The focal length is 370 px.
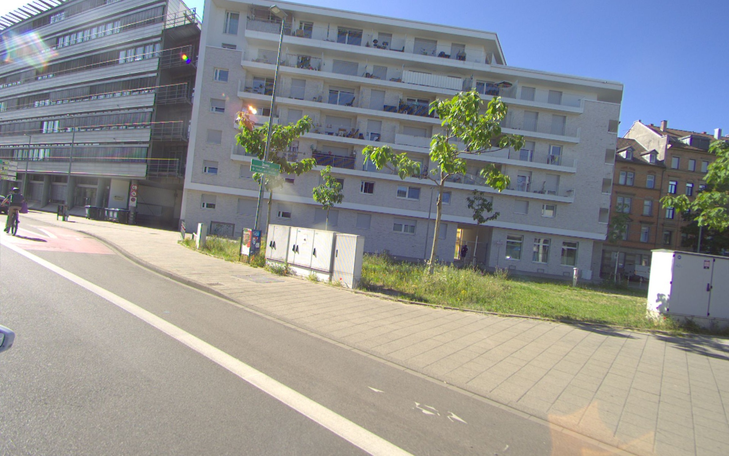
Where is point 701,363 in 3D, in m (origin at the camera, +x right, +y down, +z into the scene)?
(5.68, 2.04, 6.35)

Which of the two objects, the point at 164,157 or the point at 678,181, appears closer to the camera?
the point at 164,157

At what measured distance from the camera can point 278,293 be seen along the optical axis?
28.1 feet

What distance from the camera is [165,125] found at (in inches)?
1469

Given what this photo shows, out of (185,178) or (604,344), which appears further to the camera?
(185,178)

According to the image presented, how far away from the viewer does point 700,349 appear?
7353 millimetres

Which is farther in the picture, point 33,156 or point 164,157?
point 33,156

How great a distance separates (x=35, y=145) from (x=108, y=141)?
1640 centimetres

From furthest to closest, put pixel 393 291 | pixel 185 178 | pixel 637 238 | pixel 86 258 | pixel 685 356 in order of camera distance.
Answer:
pixel 637 238, pixel 185 178, pixel 86 258, pixel 393 291, pixel 685 356

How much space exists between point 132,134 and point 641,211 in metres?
63.4

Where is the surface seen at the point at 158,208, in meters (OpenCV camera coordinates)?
(-23.82, -3.25, 43.00)

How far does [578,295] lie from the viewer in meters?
15.8

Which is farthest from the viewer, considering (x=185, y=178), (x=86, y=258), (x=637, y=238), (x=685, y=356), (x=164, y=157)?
(x=637, y=238)

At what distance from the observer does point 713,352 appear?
720cm

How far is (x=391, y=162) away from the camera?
10443 mm

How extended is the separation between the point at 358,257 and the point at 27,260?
8.28 m

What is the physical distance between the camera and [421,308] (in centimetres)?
840

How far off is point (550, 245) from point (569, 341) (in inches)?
1296

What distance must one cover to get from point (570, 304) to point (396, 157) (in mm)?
7165

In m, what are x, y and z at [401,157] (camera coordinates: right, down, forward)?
(1.09, -2.39, 11.54)

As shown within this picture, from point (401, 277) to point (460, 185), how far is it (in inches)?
984

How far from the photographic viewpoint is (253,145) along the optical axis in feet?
54.7

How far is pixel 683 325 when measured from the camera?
9.30 meters
